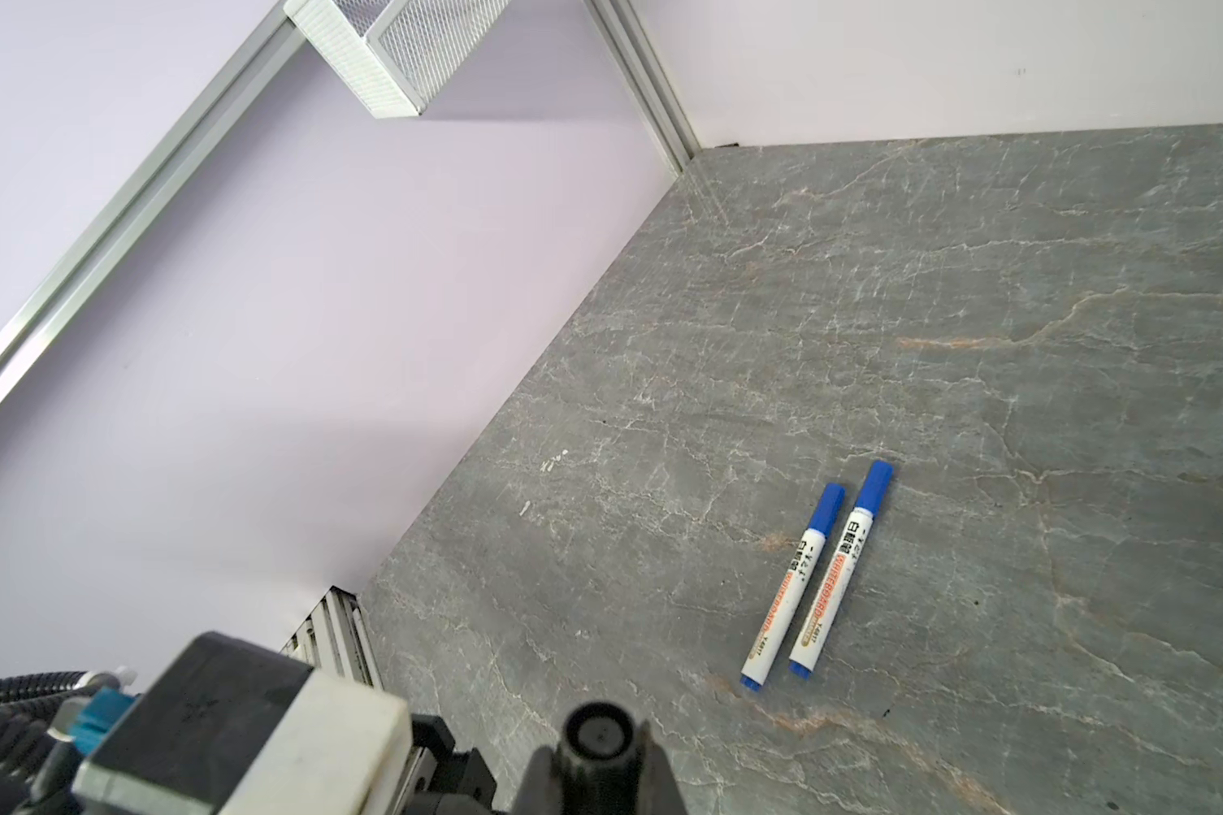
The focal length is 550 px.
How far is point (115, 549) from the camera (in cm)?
57.6
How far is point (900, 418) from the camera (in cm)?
37.6
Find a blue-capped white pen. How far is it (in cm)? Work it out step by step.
Location: (856, 526)
Opposite edges: (796, 674), (885, 462)
Apparent size = sqrt((885 - 796)^2 + (674 - 462)^2) = 230 px
Physical size ≈ 13.9 cm
Depth = focal length * physical size / apparent size = 550 * 13.9 / 230 = 33.2 cm
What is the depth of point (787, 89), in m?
0.56
